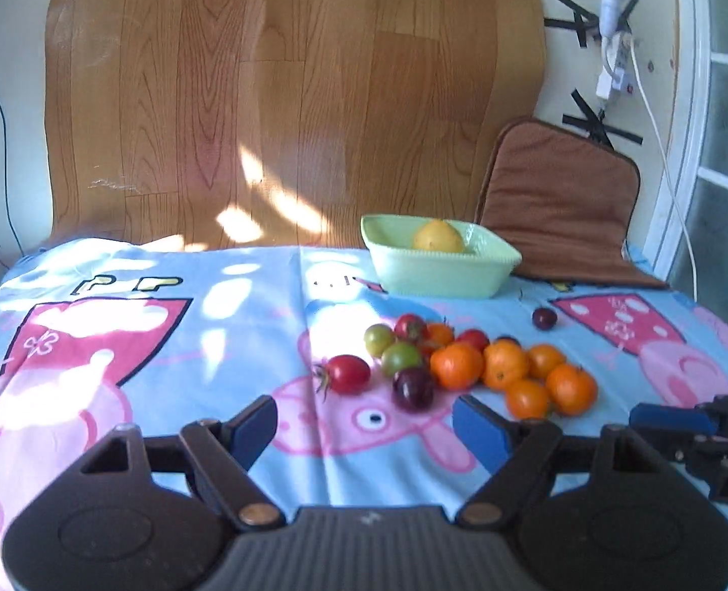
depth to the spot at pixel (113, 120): 40.3 cm
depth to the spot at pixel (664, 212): 61.7 cm
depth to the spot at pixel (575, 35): 45.4 cm
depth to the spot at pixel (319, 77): 43.5 cm
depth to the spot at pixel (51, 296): 31.4 cm
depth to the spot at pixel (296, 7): 38.1 cm
